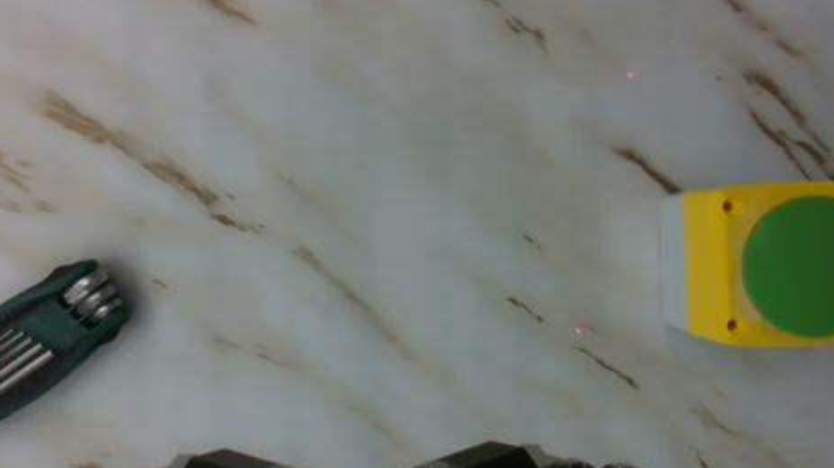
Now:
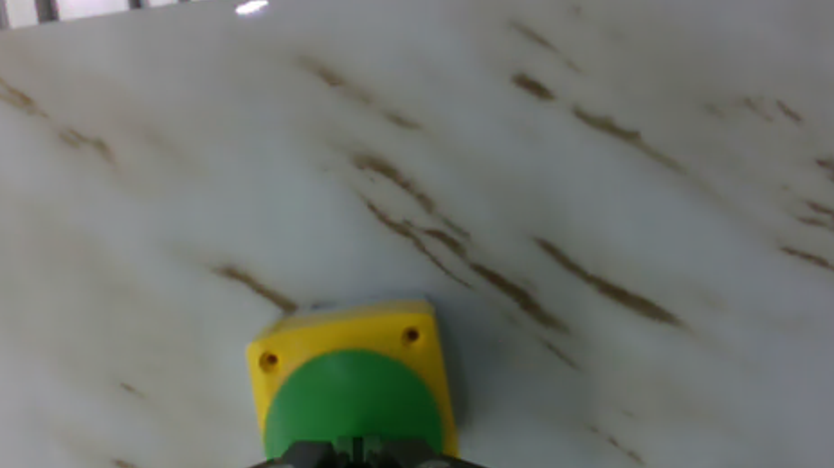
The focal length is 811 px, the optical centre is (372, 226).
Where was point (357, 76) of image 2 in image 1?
[757, 7]
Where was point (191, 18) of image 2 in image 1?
out of view
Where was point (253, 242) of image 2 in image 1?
[652, 131]
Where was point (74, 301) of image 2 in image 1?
[497, 160]
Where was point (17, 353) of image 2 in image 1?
[443, 197]
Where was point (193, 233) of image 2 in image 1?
[604, 117]
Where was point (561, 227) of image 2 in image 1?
out of view
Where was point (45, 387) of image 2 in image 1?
[463, 228]
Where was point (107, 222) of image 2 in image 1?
[534, 98]
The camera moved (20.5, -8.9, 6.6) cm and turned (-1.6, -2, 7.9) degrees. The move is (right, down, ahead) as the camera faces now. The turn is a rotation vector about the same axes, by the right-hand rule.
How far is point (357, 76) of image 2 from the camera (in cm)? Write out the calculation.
Match in image 1: (757, 7)
Lens distortion: small
With the camera's turn undone = (757, 7) rotated by (1.6, 2, -7.9) degrees = (759, -76)
Parallax in x = 759 − 357 = 402 px
Pixels from centre = 759 − 372 = 387 px
Depth = (focal length × move right − pixels from centre × move ahead) / parallax = (811 × 20.5 − 387 × 6.6) / 402 = (16625.5 − 2554.2) / 402 = 14071.3 / 402 = 35.0 cm
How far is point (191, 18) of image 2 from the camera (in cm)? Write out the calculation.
Match in image 1: out of view, so can't triangulate
Depth ≈ 35.3 cm
